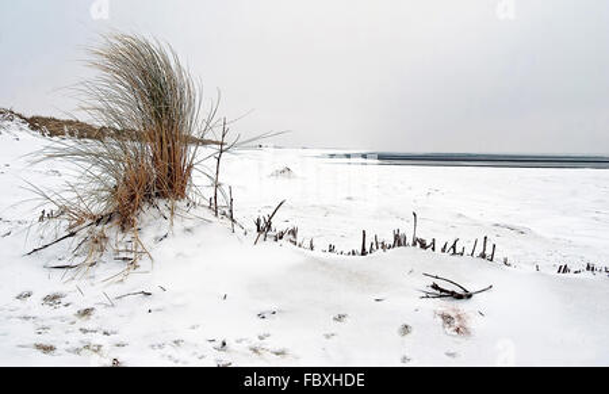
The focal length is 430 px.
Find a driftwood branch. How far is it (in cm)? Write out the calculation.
Location: (448, 291)
Edges: (424, 291), (490, 289)
Apparent size = √((490 − 424)² + (291 − 289)²) = 66 px
True size ≈ 45.0 cm
Depth = focal length × true size ÷ apparent size = 430 × 45.0 ÷ 66 = 293.2 cm
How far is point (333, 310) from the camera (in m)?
2.75
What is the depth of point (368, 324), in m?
2.62
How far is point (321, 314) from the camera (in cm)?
271.8
